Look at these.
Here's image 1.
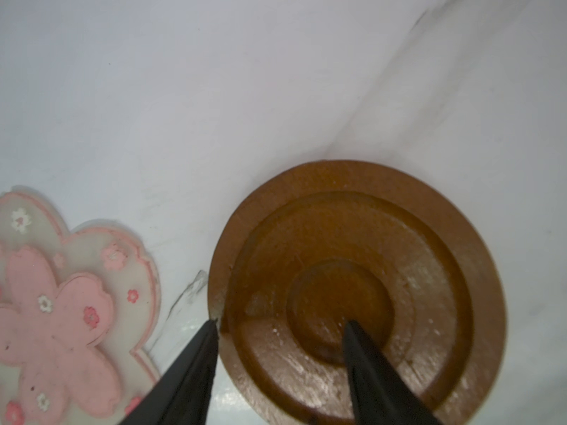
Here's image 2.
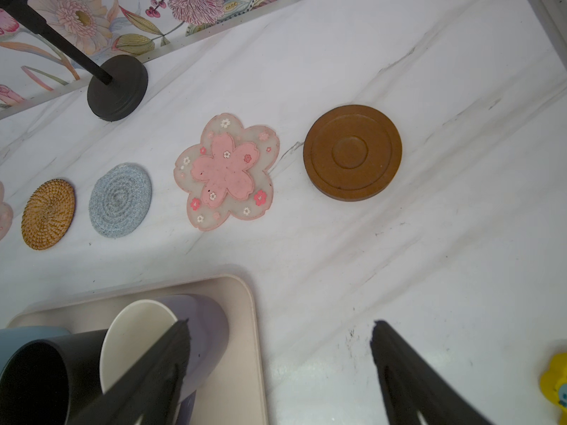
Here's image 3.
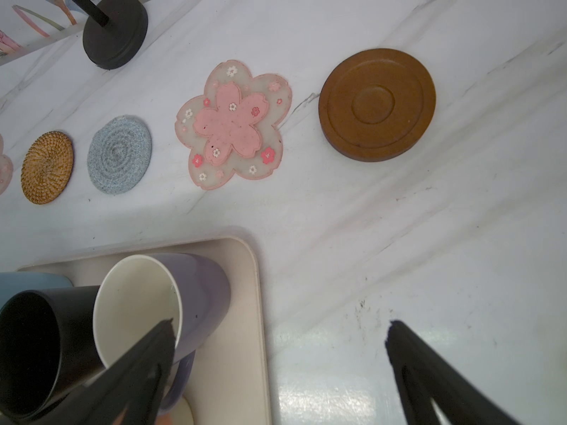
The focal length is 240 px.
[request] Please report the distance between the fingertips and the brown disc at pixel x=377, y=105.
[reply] about 22.6 cm
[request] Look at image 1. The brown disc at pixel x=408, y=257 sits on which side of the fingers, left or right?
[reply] right
